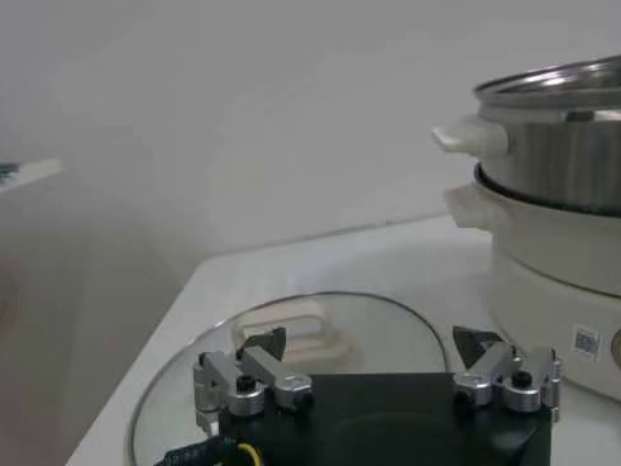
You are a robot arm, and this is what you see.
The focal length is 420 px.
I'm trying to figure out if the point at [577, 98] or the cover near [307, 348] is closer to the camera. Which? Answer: point at [577, 98]
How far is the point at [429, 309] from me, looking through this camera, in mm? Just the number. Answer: 437
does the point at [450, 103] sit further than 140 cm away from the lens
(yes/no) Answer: no
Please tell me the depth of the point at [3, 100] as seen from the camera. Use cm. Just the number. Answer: 64
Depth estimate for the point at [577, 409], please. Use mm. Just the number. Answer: 278
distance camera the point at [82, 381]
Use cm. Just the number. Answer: 80
